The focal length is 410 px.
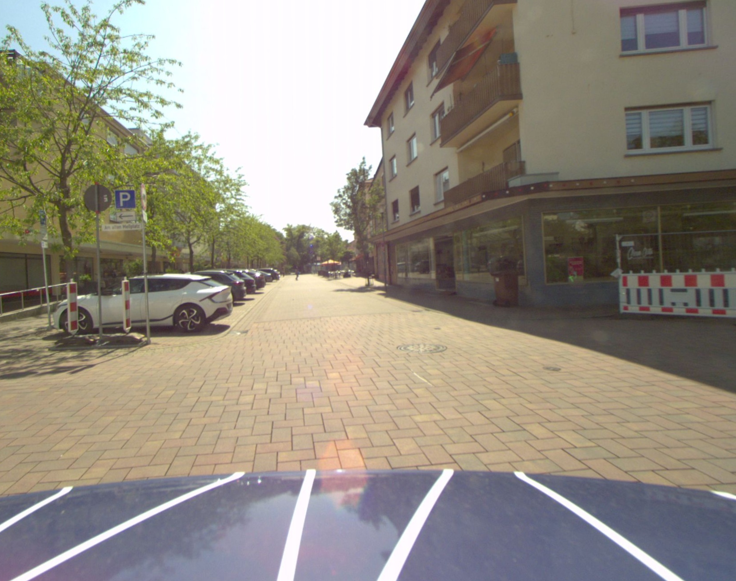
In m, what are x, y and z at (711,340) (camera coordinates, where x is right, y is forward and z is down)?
(5.96, 8.24, 0.86)

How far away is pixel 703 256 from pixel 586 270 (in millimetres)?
3656

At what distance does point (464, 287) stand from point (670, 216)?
672 centimetres

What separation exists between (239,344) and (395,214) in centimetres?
1943

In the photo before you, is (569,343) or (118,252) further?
(118,252)

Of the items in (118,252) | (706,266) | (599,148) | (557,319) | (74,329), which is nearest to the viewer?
(74,329)

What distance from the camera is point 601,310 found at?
12.1 meters

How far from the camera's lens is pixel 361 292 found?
24.0 metres

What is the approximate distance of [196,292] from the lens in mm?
10159

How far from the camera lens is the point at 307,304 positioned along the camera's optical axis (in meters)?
17.8

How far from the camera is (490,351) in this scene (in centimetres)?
745

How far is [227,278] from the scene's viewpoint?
56.9ft

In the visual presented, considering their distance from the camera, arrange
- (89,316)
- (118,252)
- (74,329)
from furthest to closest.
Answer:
(118,252)
(89,316)
(74,329)

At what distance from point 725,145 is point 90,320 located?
17736 millimetres

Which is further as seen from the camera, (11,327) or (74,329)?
(11,327)

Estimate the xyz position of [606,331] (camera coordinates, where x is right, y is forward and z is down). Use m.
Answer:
(4.95, 9.56, 0.84)

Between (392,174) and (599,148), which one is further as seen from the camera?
(392,174)

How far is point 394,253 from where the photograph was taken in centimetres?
2748

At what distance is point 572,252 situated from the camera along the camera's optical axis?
16.6 m

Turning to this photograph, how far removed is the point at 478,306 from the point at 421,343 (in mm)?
6410

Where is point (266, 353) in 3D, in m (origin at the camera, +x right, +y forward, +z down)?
(-2.06, 7.85, 1.24)

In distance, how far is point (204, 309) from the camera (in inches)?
383

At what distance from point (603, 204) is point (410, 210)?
470 inches
